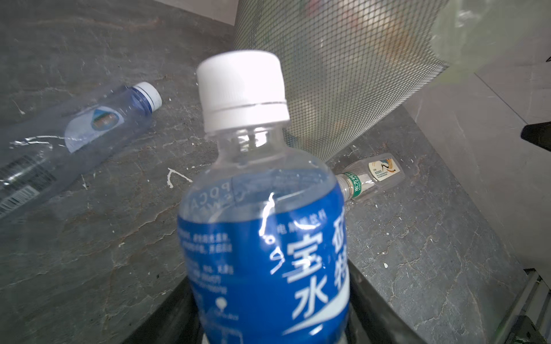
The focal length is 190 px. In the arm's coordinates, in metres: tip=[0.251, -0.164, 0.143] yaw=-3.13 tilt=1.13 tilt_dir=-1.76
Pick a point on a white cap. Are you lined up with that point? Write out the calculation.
White cap: pixel (243, 86)
Going straight down, the gripper lands at: (273, 275)
Error right in the image ≈ -0.037 m
Error up in the image ≈ 0.041 m
Image right, in the arm's axes = (cos(yaw), sin(yaw)) = (cos(-3.13), sin(-3.13)) = (-1.000, -0.012)
Image up, in the arm's axes = (-sin(yaw), cos(yaw)) = (0.012, -1.000)
Move = error right × image right + error up × image up = -0.037 × (-1.000, -0.012) + 0.041 × (0.012, -1.000) = (0.037, -0.041) m
New position = tip + move = (0.251, -0.164) + (0.037, -0.041) = (0.288, -0.205) m
Length of the move = √(0.037² + (-0.041)²) = 0.055 m
Lined up (within 0.02 m)? 0.055 ≥ 0.02, so no
